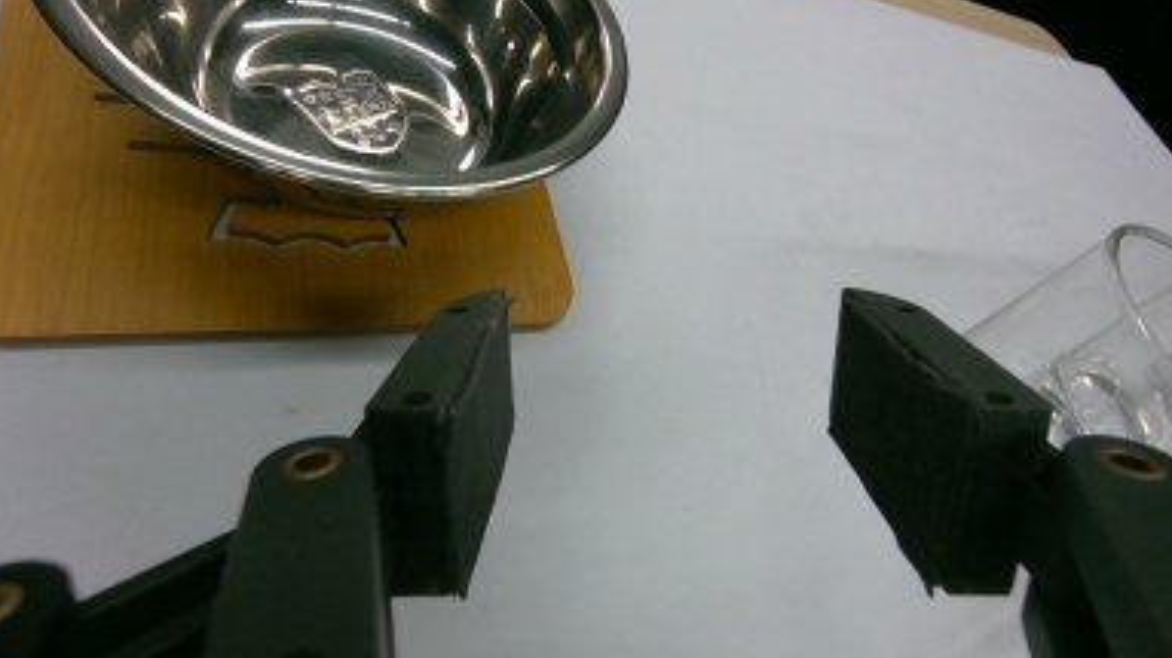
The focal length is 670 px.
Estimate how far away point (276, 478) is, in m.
0.06
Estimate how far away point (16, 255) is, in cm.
14.1
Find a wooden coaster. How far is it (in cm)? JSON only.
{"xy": [105, 200], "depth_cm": 15.4}
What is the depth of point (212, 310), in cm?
15.1
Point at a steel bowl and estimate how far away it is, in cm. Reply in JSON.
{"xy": [384, 59], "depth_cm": 21.0}
